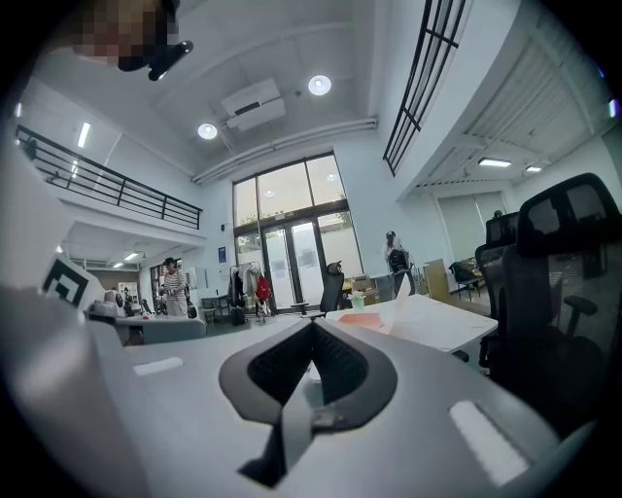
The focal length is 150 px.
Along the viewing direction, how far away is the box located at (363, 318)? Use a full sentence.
Measured from the camera, the box located at (363, 318) is 0.7 metres away.
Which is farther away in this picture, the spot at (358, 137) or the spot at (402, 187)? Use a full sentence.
Comparing the spot at (402, 187) and the spot at (358, 137), the more distant object is the spot at (358, 137).
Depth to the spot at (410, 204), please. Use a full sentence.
The camera is separated from the spot at (410, 204) by 3.1 metres.
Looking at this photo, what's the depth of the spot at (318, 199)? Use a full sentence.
The camera sees the spot at (318, 199) at a depth of 3.9 metres.
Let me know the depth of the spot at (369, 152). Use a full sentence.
The distance from the camera to the spot at (369, 152) is 3.5 metres.
